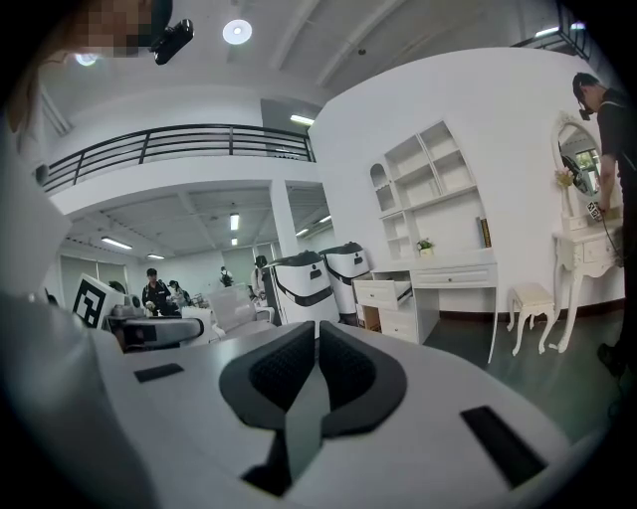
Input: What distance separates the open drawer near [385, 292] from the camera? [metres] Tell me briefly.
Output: Somewhere near 0.99m.
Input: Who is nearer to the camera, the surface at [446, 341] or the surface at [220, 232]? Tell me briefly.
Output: Closer: the surface at [446, 341]
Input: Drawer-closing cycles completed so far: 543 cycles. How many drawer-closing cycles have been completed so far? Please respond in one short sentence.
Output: A total of 543 drawer-closing cycles have been completed so far.
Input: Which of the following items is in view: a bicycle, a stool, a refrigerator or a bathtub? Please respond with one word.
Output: Stool
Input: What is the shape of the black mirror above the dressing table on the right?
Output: The mirror above the dressing table has a white frame, not a black one.
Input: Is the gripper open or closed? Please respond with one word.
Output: Closed
